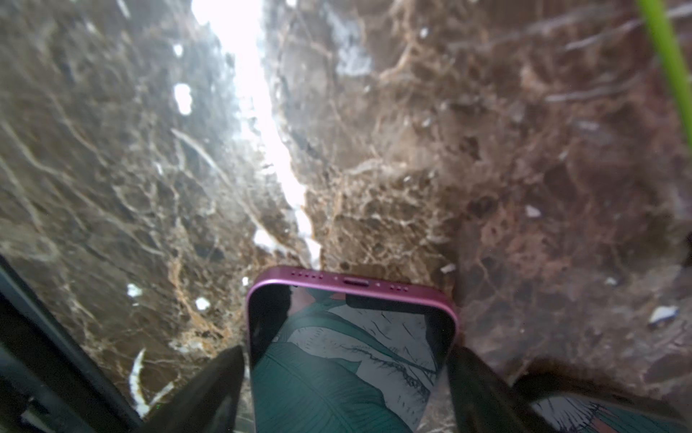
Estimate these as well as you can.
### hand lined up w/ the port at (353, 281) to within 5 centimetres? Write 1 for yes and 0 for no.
1

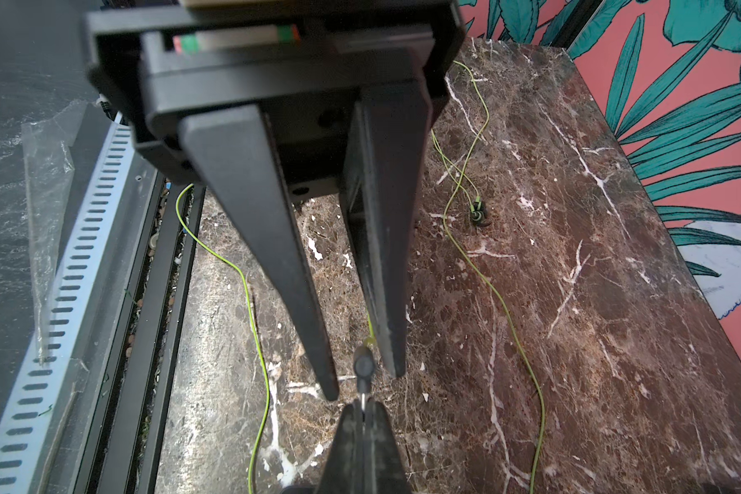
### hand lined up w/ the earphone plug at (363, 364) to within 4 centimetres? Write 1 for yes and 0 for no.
1

